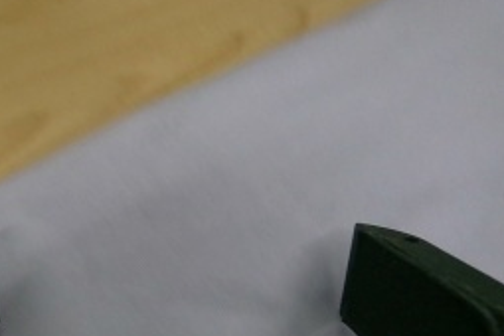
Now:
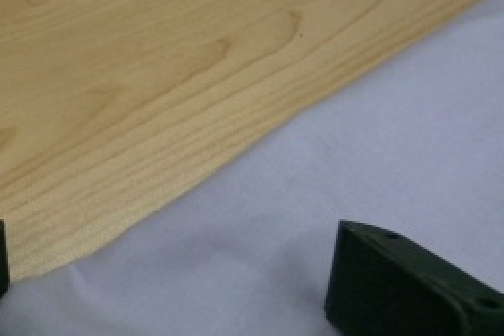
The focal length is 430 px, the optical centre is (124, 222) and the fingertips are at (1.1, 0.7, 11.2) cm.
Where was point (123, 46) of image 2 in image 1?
[145, 39]
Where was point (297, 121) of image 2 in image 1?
[313, 112]
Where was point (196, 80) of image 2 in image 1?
[211, 66]
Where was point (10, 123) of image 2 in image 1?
[44, 106]
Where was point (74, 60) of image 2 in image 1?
[100, 51]
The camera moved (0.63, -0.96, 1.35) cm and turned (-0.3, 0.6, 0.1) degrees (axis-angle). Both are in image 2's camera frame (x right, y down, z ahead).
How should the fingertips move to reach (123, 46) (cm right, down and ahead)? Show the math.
In image 1: (145, 39)
Lens distortion: small
With the camera's turn undone = (145, 39) rotated by (0.3, -0.6, -0.1) degrees = (140, 36)
Disparity in x = 140 - 123 = 17 px
Pixels from centre = 140 - 124 = 16 px
Depth = (focal length * move right - pixels from centre * move ahead) / disparity = (430 * 0.63 - 16 * 1.35) / 17 = (270.9 - 21.6) / 17 = 249.3 / 17 = 14.7 cm
Right of the camera = (x - centre x) * depth / focal length = (123 - 124) * 14.7 / 430 = 0.0 cm
Down from the camera = (y - centre y) * depth / focal length = (46 - 222) * 14.7 / 430 = -6.0 cm
From the fingertips = (right, down, depth) - fingertips = (0.0, -6.0, 14.7) - (1.1, 0.7, 11.2) = (-1.1, -6.7, 3.5) cm
Between the fingers? no
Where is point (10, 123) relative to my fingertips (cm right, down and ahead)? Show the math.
In image 1: (44, 106)
Lens distortion: small
With the camera's turn undone = (44, 106) rotated by (0.3, -0.6, -0.1) degrees = (39, 103)
Disparity in x = 39 - 10 = 29 px
Pixels from centre = 39 - 124 = -85 px
Depth = (focal length * move right - pixels from centre * move ahead) / disparity = (430 * 0.63 - (-85) * 1.35) / 29 = (270.9 - (-114.75)) / 29 = 385.65 / 29 = 13.3 cm
Right of the camera = (x - centre x) * depth / focal length = (10 - 124) * 13.3 / 430 = -3.5 cm
Down from the camera = (y - centre y) * depth / focal length = (123 - 222) * 13.3 / 430 = -3.1 cm
From the fingertips = (right, down, depth) - fingertips = (-3.5, -3.1, 13.3) - (1.1, 0.7, 11.2) = (-4.6, -3.8, 2.1) cm
Between the fingers? no
